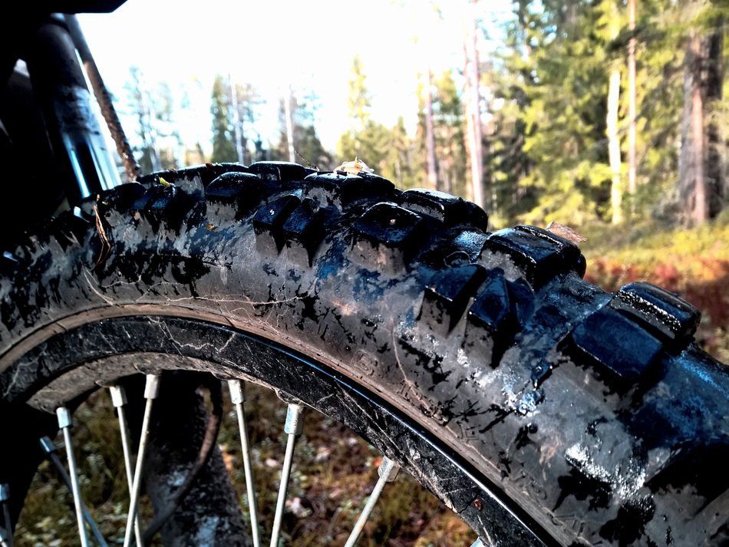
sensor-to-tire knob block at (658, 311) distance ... 20.1 cm.
